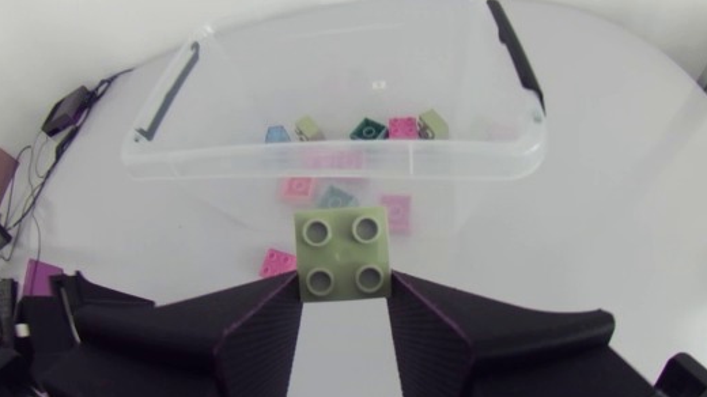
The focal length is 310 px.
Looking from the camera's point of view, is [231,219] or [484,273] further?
[231,219]

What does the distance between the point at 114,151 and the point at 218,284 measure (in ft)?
1.365

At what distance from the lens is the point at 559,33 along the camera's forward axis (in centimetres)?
40.8

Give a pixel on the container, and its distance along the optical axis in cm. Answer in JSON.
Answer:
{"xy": [333, 158], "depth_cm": 14.6}

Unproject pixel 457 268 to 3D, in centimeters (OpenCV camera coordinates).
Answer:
(9.8, 6.6, 27.7)

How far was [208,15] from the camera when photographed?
1.789 ft

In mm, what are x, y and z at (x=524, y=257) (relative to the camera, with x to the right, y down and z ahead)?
(167, 58, 267)

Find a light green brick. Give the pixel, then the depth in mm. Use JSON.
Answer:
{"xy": [344, 256], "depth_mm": 100}

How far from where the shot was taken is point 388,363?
0.248 m

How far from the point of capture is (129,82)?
0.613 metres

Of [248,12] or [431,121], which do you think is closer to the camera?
[248,12]

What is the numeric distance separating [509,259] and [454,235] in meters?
0.060

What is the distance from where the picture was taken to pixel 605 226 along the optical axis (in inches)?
10.14

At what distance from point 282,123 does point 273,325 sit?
0.338 meters

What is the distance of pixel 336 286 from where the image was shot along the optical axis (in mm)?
98

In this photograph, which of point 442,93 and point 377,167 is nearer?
point 377,167

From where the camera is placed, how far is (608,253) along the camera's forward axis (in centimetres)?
24.4

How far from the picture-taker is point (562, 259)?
0.256m

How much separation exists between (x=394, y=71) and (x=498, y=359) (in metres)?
0.296
